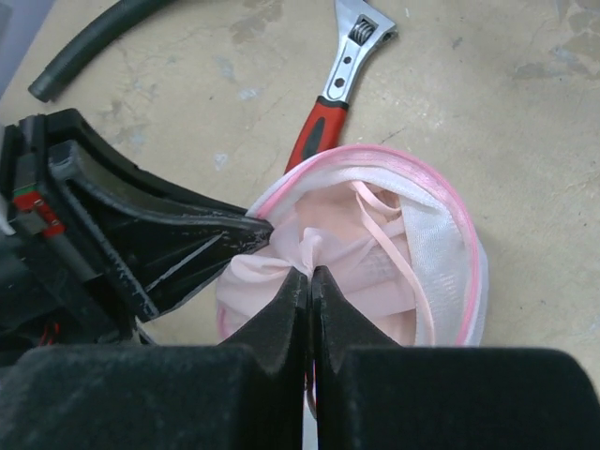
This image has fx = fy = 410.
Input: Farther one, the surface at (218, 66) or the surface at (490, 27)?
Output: The surface at (218, 66).
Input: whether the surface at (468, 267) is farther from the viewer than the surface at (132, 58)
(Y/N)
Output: N.
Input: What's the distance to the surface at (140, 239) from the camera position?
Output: Approx. 19.3cm.
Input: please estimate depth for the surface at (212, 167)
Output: Approx. 39.8cm.
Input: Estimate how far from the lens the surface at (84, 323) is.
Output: Approx. 18.5cm.
